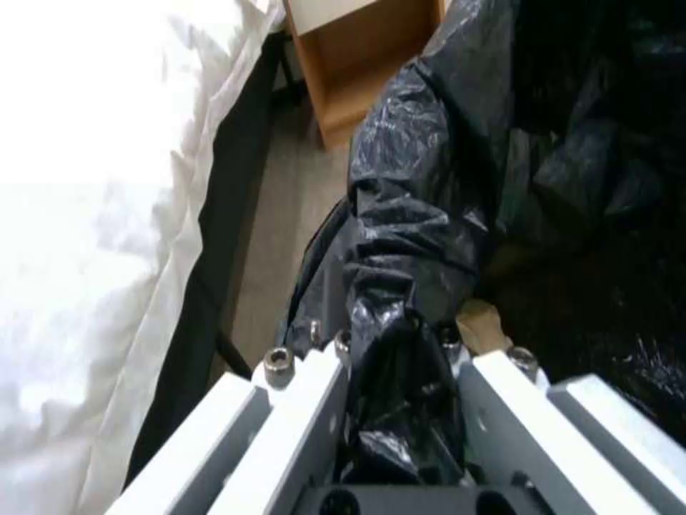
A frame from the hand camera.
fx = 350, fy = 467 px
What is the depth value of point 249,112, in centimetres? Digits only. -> 84.2
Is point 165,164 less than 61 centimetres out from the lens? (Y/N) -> Y.
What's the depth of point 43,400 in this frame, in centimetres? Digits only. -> 23.4
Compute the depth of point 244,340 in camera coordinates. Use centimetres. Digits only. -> 78.6
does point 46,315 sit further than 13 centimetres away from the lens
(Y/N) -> Y.
